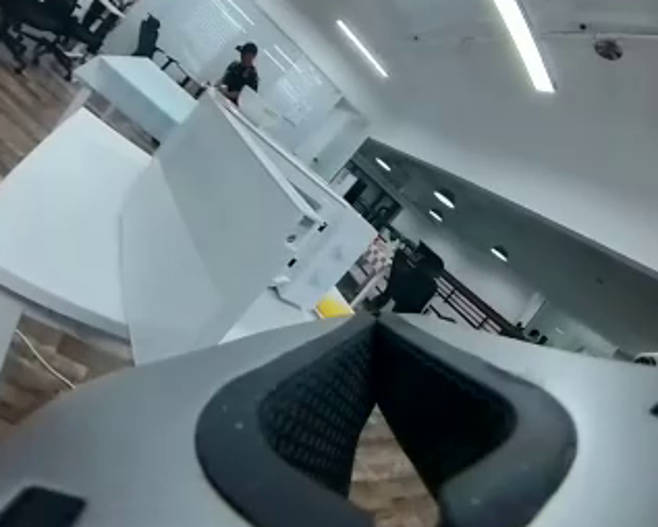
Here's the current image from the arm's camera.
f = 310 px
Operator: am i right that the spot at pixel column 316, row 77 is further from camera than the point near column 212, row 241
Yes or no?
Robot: yes
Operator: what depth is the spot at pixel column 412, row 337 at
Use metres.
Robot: approx. 0.1 meters
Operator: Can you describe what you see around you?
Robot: I see a tilted view of an office with white desks, white divider panels and dark chairs under bright ceiling lights. A person in dark clothing is in the background near a whitish wall, and part of the floor looks like wood. My dark gripper jaws are at the bottom of the view.
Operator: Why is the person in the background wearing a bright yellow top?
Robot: They aren't; their top is dark.
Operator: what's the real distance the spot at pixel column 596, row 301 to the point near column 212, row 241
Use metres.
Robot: approx. 6.5 meters
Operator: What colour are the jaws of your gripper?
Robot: Black or dark grey.
